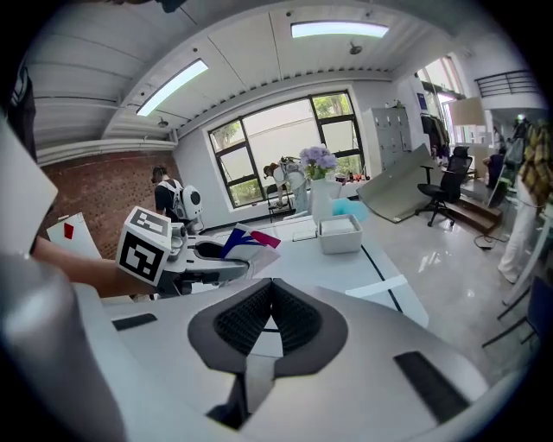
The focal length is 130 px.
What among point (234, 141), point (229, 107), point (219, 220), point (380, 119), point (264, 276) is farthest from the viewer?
point (219, 220)

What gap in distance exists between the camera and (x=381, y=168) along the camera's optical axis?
205.9 centimetres

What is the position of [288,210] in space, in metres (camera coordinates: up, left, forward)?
(0.170, -0.330, 3.020)

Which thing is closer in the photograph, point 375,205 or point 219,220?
point 375,205

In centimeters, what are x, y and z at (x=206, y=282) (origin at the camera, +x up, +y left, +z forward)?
(-9.8, 10.0, 17.3)

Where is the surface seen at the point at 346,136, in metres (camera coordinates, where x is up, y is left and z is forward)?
(1.898, -1.694, 2.579)

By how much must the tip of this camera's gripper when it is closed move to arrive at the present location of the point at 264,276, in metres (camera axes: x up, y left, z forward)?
(-0.125, 0.020, 0.268)

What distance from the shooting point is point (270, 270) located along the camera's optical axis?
1.289 ft

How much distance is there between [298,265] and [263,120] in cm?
336.2

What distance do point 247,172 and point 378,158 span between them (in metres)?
2.946

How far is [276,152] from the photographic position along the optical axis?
2.933 metres

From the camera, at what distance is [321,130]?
256.0 centimetres

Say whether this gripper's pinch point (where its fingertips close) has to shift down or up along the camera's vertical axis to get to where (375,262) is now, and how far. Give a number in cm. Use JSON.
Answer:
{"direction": "down", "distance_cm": 6.5}

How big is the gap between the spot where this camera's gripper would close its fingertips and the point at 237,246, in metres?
0.116

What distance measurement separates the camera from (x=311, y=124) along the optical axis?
257.3 centimetres

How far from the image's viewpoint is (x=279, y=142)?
9.335 feet

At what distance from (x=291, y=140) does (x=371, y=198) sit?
6.942 feet

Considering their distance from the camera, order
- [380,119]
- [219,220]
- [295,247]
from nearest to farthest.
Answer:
1. [295,247]
2. [380,119]
3. [219,220]

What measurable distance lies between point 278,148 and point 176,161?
9.211 ft

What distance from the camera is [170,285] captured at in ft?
0.458

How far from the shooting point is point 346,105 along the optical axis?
7.444 ft

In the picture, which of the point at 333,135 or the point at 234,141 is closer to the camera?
the point at 333,135

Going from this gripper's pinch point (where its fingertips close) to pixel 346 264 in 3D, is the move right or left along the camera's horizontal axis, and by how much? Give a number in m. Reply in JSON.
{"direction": "right", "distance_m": 0.203}

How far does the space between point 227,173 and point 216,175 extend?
32.7 centimetres

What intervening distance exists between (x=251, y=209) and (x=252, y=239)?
3110 mm

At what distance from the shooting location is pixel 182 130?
2581mm

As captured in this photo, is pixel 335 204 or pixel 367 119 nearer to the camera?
pixel 335 204
